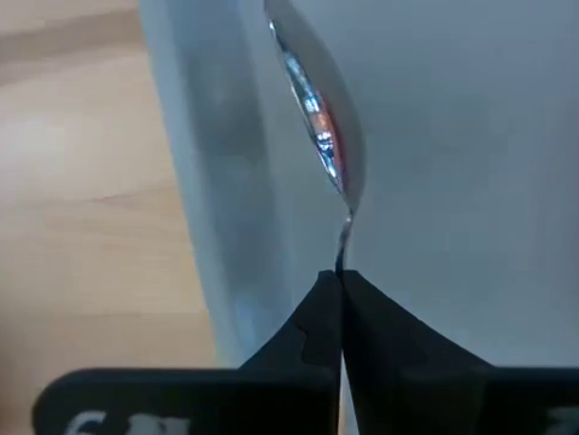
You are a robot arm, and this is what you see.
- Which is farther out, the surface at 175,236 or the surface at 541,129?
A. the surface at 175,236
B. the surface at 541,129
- A
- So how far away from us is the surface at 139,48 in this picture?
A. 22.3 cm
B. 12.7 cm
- B
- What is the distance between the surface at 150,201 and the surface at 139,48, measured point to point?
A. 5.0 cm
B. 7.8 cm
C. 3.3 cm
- A
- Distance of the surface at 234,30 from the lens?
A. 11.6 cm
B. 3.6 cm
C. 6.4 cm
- A
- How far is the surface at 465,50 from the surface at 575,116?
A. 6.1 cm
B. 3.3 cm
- B
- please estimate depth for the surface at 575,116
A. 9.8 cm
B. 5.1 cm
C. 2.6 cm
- A
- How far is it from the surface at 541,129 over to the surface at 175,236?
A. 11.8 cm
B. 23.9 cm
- A
